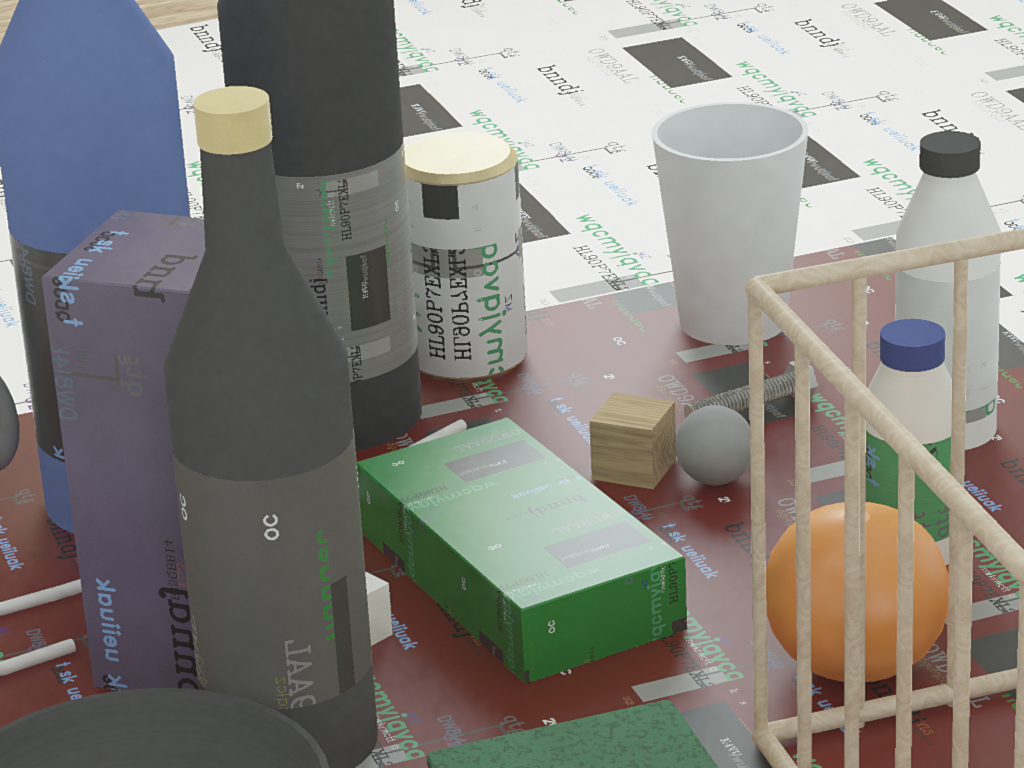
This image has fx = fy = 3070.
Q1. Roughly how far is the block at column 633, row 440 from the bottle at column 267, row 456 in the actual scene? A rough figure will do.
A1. 1 foot.

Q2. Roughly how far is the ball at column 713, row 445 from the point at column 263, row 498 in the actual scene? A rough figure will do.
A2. 1 foot.

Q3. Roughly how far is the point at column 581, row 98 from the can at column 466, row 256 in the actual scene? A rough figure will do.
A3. 7 feet.

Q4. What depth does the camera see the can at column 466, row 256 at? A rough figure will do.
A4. 5 feet.

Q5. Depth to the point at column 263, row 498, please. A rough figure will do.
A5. 4 feet.

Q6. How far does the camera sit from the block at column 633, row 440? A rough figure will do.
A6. 5 feet.

